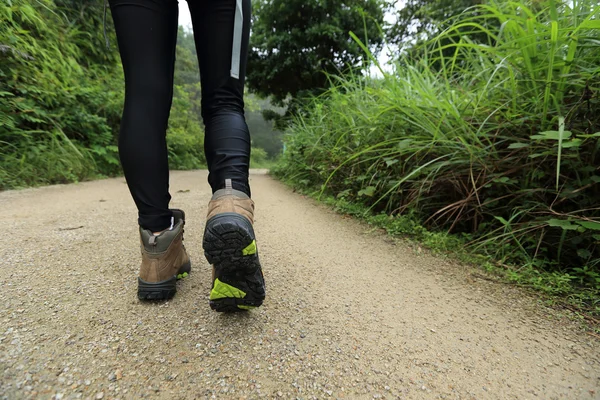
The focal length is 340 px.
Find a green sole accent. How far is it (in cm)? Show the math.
Pixel: (225, 291)
Opposite edges: (211, 290), (245, 294)
Apparent size = √((245 − 211)² + (294 − 290)²) = 34 px
Physical size ≈ 5.6 cm
Depth = focal length × physical size / apparent size = 340 × 5.6 / 34 = 56.0 cm
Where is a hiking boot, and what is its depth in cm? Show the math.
Pixel: (233, 252)
Opposite edges: (226, 180), (238, 310)
Apparent size = √((238 − 226)² + (310 − 180)²) = 131 px
Physical size ≈ 21.0 cm
Depth = focal length × physical size / apparent size = 340 × 21.0 / 131 = 54.5 cm
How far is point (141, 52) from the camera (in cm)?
62.2
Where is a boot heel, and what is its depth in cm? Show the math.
Pixel: (157, 289)
Opposite edges: (138, 291), (176, 288)
Apparent size = √((176 − 138)² + (291 − 288)²) = 38 px
Physical size ≈ 7.6 cm
Depth = focal length × physical size / apparent size = 340 × 7.6 / 38 = 68.0 cm
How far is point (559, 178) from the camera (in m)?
0.875
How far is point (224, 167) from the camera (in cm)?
65.2
